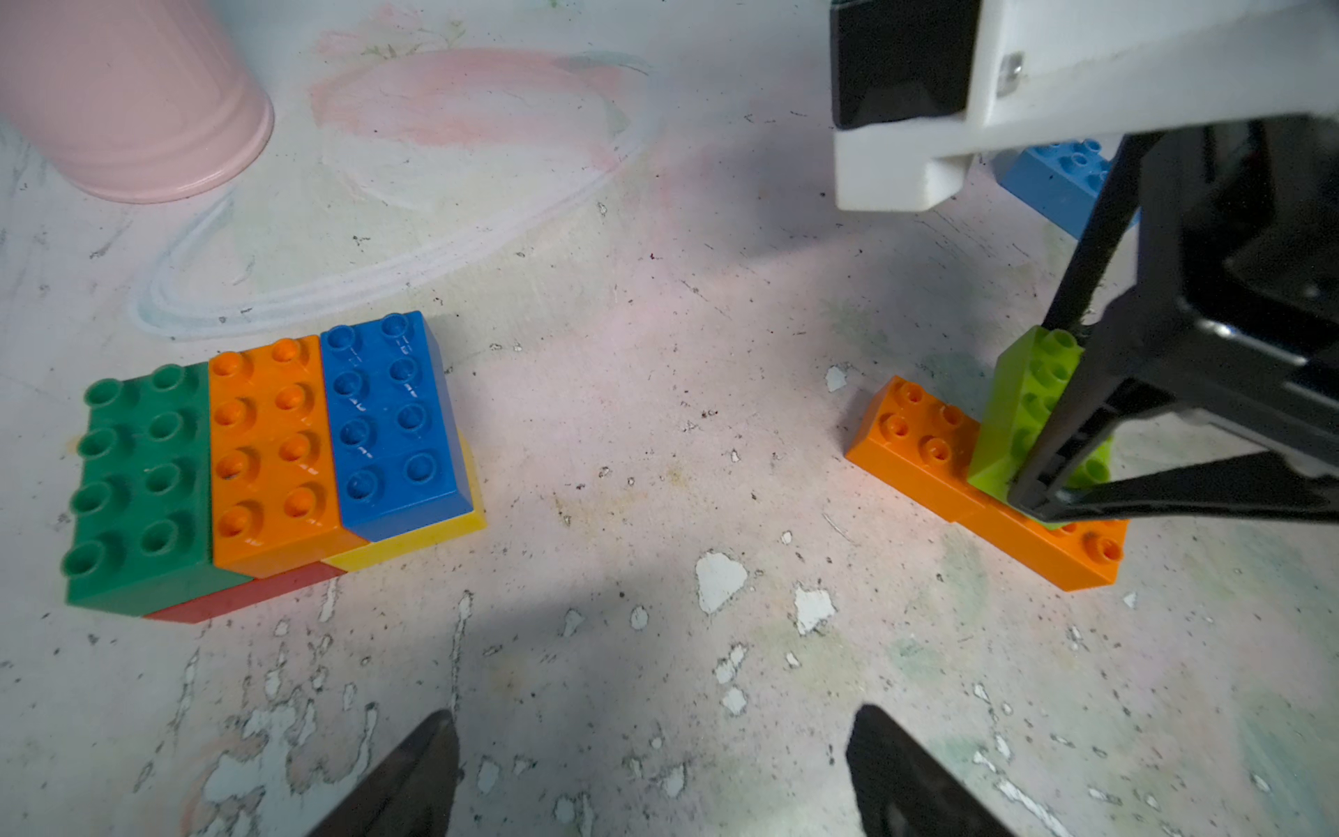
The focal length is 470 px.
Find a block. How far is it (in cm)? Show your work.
Pixel: (281, 530)
Edges: (243, 351), (293, 568)
Size in pixels = sqrt((293 - 243)^2 + (568 - 351)^2) = 223 px
True size: about 6.4 cm
Depth = focal length * true size / size in pixels = 470 * 6.4 / 223 = 13.5 cm
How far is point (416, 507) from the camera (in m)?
0.137
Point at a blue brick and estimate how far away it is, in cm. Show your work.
Pixel: (392, 423)
Edges: (367, 322), (411, 529)
Size in pixels = sqrt((411 - 367)^2 + (529 - 322)^2) = 212 px
True size: about 6.5 cm
Depth = focal length * true size / size in pixels = 470 * 6.5 / 212 = 14.4 cm
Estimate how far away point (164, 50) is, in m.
0.183
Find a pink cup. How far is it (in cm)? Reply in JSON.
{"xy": [132, 94], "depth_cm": 18.3}
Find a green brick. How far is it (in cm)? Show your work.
Pixel: (137, 565)
Edges: (115, 379), (162, 609)
Size in pixels = sqrt((162 - 115)^2 + (609 - 379)^2) = 235 px
True size: about 6.5 cm
Depth = focal length * true size / size in pixels = 470 * 6.5 / 235 = 13.0 cm
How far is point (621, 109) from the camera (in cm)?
25.7
